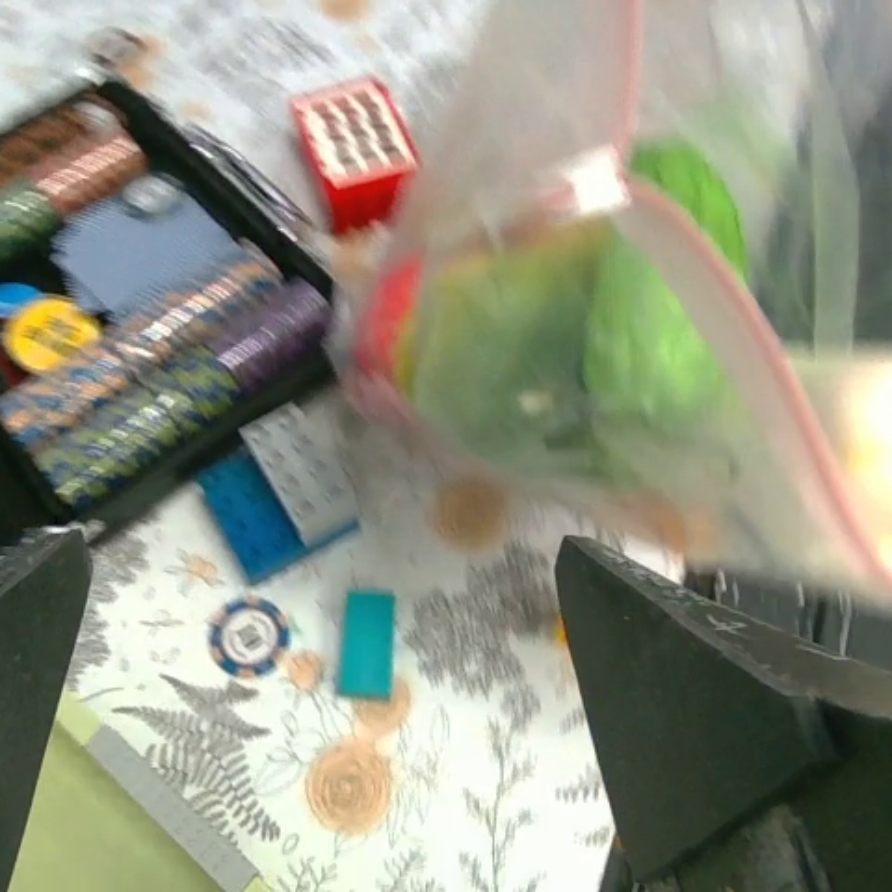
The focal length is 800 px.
Operator: Suppose you stand behind the camera facing the same way. Which shoulder, right or left, is the chip @ <248, 642> closer to?
Robot: left
Operator: If the robot shifts sideways to the camera's right, does it go toward or away from the chip @ <248, 642>?
Robot: away from
